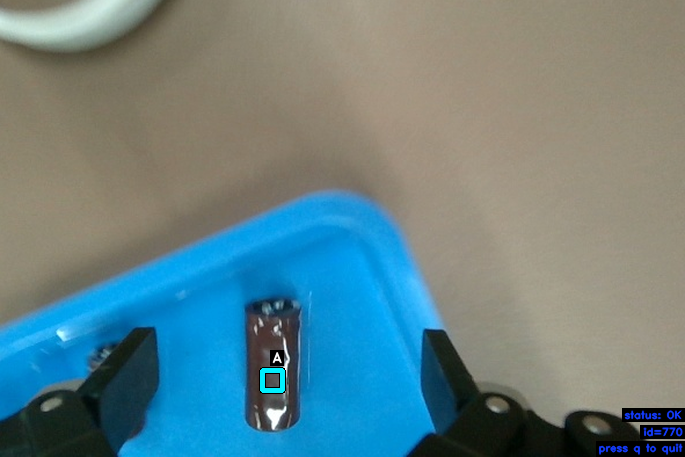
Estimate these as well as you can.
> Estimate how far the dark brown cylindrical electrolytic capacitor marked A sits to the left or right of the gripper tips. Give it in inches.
left: 0.5
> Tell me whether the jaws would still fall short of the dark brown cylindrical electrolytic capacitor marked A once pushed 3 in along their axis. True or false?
false
